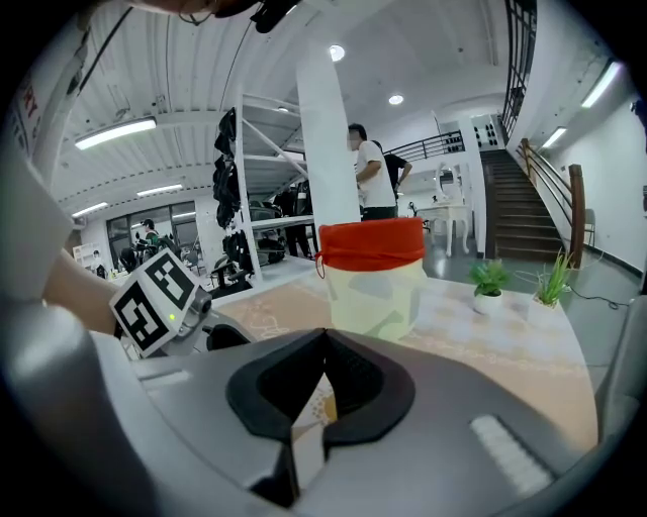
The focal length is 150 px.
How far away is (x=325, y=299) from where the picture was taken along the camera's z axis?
0.394 m

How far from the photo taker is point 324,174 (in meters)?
0.896

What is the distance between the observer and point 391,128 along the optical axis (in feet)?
16.238

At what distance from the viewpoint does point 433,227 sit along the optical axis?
278.3 cm

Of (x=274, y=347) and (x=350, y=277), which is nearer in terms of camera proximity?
(x=274, y=347)

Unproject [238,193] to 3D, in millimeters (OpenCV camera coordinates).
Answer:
(-521, -357, 780)

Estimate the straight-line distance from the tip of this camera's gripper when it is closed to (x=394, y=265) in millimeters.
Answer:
129

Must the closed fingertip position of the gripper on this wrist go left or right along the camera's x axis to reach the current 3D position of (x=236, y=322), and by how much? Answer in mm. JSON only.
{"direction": "left", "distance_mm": 130}

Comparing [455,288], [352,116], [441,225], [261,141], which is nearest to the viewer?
[455,288]

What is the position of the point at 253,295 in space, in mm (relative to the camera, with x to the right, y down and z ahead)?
(-244, 135, 463)

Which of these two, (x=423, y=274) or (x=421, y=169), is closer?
(x=423, y=274)

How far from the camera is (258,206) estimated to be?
1.326m

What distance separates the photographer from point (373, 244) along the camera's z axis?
0.186 meters

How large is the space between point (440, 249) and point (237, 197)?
3024 millimetres

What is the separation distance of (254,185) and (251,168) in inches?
18.14

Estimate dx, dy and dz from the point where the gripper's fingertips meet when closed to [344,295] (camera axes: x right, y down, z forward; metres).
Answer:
(0.033, 0.010, 0.121)

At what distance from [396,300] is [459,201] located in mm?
2738

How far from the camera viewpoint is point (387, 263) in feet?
0.610

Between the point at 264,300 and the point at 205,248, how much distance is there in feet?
17.187

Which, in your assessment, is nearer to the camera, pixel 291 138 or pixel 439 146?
pixel 291 138

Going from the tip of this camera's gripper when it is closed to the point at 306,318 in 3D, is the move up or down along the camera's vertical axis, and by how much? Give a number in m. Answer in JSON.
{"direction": "down", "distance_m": 0.087}

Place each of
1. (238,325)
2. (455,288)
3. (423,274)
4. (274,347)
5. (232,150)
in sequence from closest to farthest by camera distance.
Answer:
(274,347) < (238,325) < (423,274) < (455,288) < (232,150)

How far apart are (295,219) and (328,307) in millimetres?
794

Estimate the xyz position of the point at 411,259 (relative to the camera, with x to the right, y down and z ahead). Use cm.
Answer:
(11.4, 0.6, 19.1)

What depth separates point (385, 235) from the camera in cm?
18.2

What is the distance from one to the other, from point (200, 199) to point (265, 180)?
14.937 feet

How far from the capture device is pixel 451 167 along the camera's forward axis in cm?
191.6
